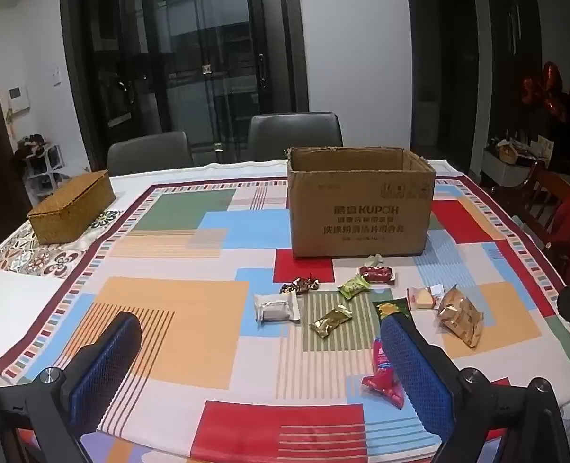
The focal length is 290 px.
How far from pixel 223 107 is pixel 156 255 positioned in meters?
1.381

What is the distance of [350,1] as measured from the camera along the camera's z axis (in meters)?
1.140

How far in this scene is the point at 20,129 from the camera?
4.844ft

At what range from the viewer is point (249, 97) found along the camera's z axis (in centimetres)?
159.8

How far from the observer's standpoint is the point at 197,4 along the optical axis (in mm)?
1268

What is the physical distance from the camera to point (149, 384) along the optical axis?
294 millimetres

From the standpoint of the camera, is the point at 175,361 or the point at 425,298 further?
the point at 425,298

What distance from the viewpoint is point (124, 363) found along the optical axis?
0.267ft

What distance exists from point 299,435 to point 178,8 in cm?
196.2

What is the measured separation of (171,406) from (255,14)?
173.8 cm

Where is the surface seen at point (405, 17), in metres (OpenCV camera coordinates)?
(0.674, -1.133, 1.151)

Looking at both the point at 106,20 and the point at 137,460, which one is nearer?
the point at 137,460

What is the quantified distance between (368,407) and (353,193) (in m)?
0.291

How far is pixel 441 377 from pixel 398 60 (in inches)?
65.55

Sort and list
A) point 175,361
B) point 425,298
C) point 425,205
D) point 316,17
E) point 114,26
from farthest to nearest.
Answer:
point 114,26 → point 316,17 → point 425,205 → point 425,298 → point 175,361

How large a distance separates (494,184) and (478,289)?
236.9 cm

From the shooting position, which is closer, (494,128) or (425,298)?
(425,298)

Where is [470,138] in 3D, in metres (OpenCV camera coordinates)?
(1.980, -0.964, 2.520)

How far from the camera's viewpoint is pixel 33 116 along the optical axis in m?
1.525

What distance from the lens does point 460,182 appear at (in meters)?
0.736

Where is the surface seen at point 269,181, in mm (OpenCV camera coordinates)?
(-43, -138, 789)

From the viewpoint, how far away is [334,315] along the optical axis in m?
0.375

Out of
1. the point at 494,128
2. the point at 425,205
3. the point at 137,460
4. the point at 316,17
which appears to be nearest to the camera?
the point at 137,460
